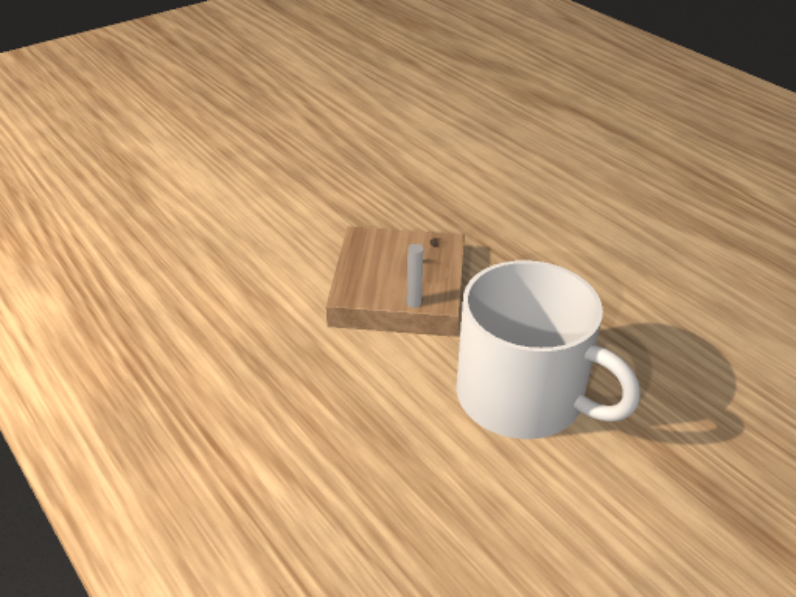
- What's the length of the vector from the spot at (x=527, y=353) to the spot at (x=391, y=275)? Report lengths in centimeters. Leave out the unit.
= 16.9
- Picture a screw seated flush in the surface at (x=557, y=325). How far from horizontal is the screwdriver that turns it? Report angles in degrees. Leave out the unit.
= 0
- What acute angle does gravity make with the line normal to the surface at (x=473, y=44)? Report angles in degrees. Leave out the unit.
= 0
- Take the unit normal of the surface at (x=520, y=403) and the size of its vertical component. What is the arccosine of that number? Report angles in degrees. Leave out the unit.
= 90
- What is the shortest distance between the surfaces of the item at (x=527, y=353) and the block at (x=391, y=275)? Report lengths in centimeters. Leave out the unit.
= 2.2
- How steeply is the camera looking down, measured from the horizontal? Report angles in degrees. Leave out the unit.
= 41
